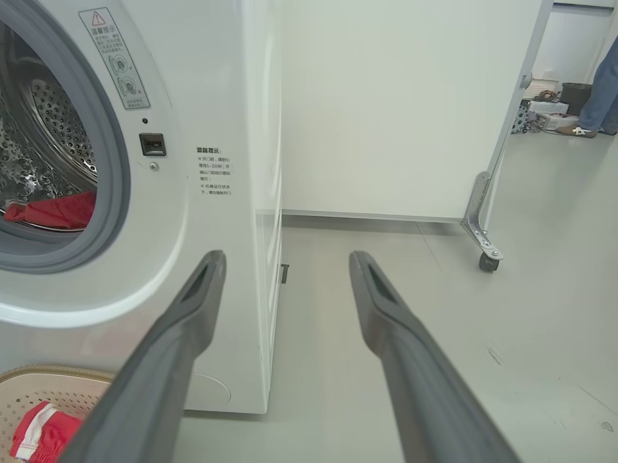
Camera-to-spot at 11,306 range in metres? No need to be exact. Just the number. Answer: 0.37
The spot at 515,383 or the spot at 2,107: which one is nearer the camera? Answer: spot at 2,107
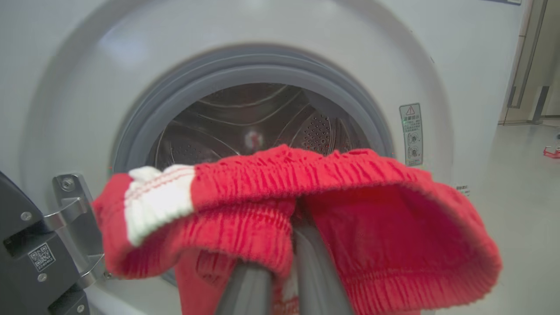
Camera-to-spot at 171,47 range in metres? No need to be exact. Just the number. Answer: 0.18
The spot at 512,175 or the spot at 320,54: which one is nearer the camera? Answer: spot at 320,54
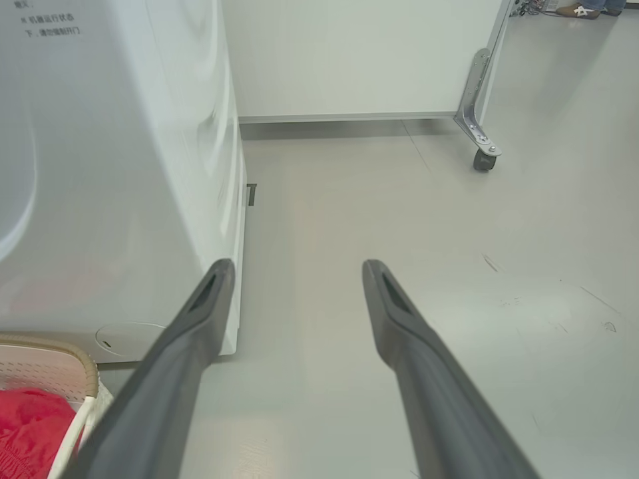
Camera-to-spot at 496,172 range in metres? No need to be exact. Just the number. Answer: 0.81
The spot at 0,213 or the spot at 357,297: which one is nearer the camera? Answer: spot at 0,213
